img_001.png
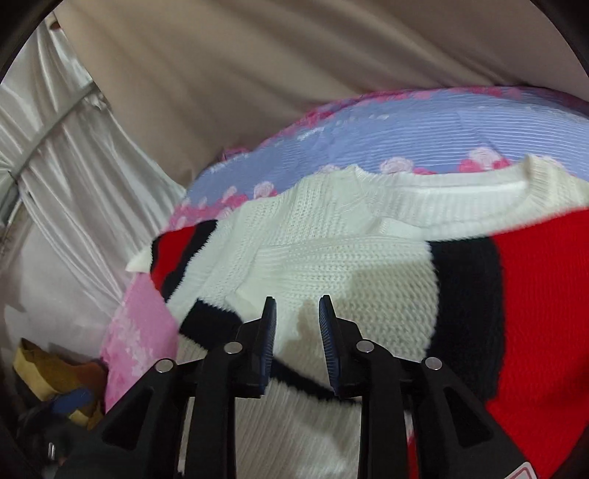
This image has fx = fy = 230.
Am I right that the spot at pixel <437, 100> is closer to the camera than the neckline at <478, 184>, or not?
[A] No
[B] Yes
A
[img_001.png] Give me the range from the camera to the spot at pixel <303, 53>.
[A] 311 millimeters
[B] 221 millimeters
A
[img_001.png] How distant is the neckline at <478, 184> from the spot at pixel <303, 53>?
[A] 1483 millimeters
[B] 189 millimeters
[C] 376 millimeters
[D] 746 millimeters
C
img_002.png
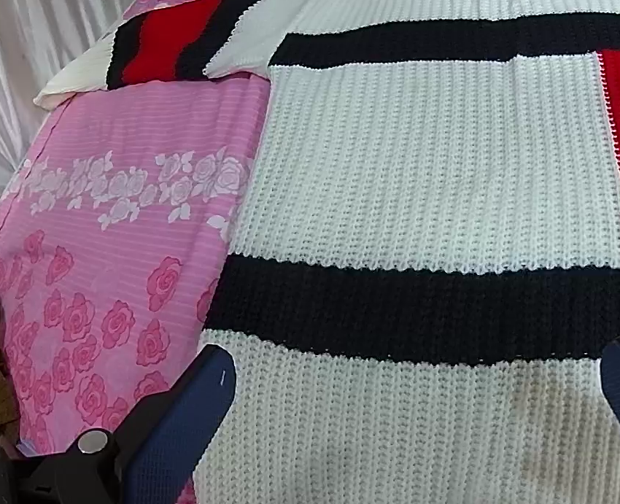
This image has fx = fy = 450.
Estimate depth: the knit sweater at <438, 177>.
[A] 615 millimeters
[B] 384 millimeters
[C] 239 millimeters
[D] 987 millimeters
C
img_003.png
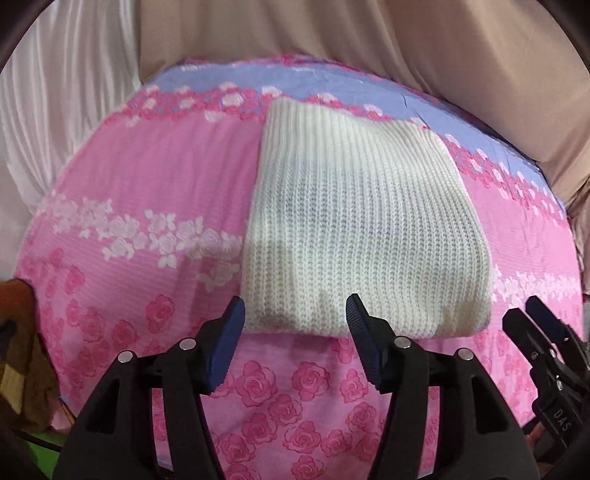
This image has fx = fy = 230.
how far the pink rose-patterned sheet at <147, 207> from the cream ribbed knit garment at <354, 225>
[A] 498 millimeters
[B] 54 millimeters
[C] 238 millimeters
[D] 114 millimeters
C
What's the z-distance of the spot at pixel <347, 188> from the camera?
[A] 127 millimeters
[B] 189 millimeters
B
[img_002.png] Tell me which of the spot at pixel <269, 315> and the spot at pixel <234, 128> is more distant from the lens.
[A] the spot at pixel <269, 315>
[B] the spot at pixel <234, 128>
B
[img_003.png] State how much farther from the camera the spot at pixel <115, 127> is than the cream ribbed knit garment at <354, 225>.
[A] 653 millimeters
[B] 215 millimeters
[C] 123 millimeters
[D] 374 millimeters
C
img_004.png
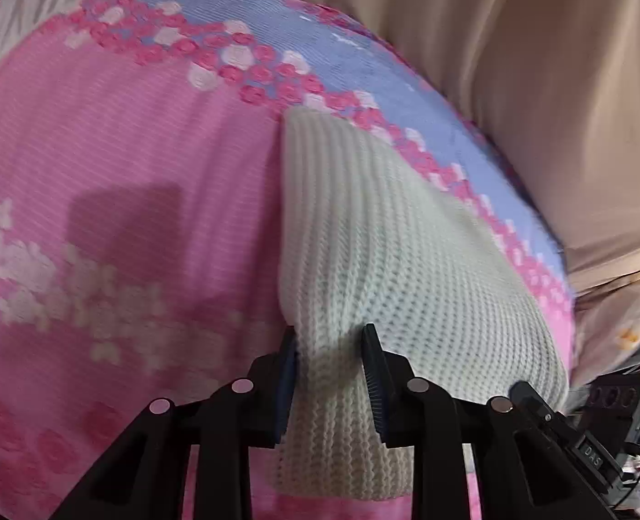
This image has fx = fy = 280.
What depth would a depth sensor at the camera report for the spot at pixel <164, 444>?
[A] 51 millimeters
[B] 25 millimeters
A
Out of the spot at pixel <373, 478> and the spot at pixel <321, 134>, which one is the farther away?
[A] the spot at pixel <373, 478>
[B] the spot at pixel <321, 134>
B
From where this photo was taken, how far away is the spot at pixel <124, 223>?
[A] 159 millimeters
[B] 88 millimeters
A
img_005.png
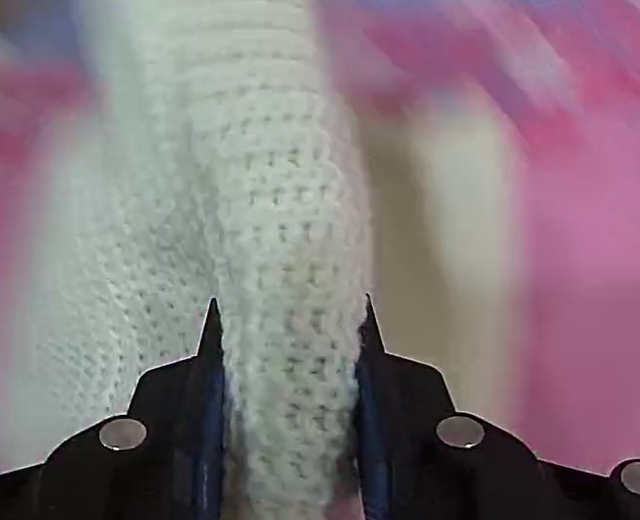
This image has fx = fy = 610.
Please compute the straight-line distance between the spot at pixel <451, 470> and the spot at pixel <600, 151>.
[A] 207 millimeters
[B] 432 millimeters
A
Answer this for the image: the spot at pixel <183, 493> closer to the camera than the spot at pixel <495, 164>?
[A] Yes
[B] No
A
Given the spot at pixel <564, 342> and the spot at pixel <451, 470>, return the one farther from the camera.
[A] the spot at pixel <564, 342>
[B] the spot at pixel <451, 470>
A
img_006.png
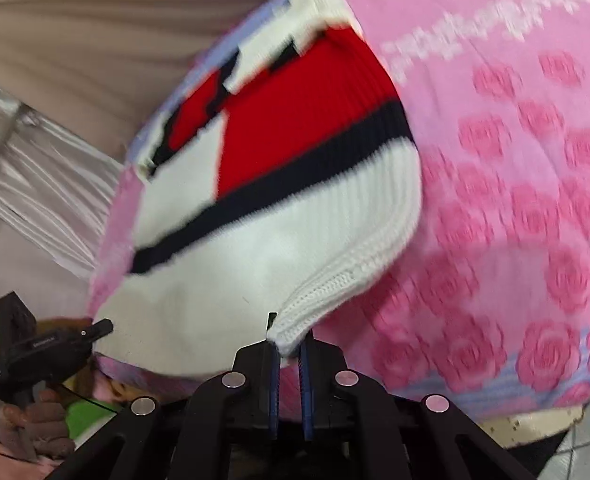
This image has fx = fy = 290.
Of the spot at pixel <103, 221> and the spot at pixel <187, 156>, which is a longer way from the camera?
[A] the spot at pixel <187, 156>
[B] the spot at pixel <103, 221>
B
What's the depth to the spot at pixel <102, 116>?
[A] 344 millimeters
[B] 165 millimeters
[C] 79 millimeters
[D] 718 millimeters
D
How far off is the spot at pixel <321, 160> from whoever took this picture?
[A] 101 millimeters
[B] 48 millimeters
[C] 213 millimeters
C
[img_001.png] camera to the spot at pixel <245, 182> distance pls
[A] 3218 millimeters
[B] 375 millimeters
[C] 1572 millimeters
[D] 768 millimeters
B
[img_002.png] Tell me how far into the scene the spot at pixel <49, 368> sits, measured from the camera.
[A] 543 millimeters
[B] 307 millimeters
B
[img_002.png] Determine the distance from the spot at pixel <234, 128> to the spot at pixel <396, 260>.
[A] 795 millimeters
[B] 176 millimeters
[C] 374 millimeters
B
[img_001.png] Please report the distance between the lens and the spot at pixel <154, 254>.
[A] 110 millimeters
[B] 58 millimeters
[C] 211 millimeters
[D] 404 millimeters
D
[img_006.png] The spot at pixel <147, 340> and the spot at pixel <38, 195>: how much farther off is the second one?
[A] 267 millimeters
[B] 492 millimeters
A
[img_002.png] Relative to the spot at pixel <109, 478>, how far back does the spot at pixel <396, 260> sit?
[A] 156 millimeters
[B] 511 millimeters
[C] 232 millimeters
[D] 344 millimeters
A
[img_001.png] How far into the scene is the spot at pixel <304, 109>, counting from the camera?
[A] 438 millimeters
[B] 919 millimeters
A
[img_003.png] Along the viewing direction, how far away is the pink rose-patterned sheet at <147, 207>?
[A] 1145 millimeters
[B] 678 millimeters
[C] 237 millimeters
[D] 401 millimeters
C
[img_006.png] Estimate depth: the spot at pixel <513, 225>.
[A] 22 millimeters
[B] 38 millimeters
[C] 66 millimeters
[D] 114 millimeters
D
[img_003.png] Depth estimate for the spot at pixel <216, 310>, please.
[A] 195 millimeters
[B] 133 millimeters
A
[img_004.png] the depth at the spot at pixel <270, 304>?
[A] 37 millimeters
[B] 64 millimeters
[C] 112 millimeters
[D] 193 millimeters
D
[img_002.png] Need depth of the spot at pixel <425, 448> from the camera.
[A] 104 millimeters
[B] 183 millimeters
B
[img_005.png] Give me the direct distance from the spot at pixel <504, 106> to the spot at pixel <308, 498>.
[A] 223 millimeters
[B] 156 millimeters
A
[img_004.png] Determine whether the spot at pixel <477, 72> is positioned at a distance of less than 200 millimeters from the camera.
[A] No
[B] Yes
A
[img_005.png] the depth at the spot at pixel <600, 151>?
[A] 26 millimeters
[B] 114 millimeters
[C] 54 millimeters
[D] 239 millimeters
D
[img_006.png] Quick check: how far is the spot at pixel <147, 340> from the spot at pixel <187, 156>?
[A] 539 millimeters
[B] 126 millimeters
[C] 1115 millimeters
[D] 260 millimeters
D
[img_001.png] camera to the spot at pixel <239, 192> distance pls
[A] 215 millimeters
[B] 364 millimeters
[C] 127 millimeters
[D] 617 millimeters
B
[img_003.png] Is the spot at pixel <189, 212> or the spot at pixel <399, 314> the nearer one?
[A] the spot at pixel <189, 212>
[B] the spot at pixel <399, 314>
B
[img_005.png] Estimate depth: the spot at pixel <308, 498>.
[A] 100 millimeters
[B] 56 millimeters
A
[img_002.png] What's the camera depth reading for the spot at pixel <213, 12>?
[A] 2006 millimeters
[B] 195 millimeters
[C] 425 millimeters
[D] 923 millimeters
C
